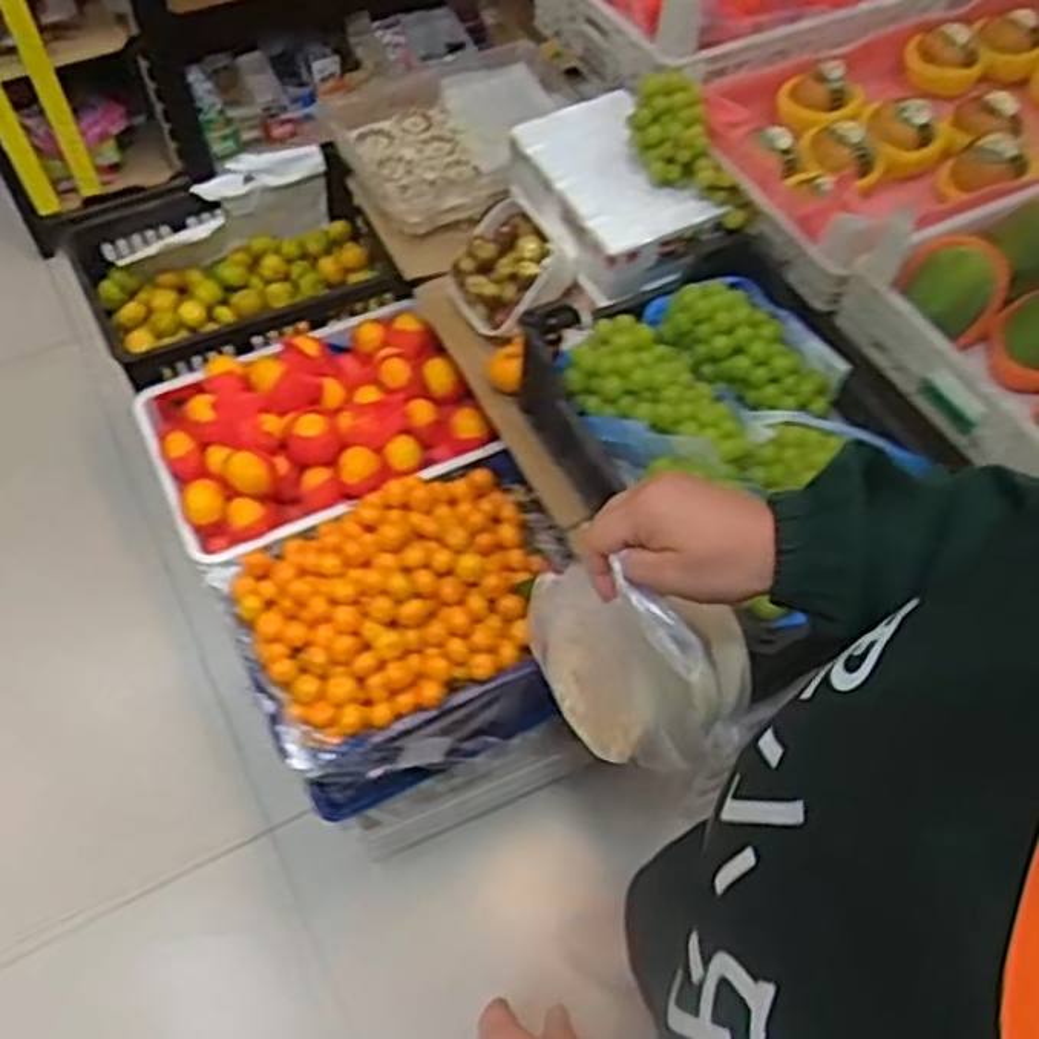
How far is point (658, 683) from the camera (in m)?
0.572
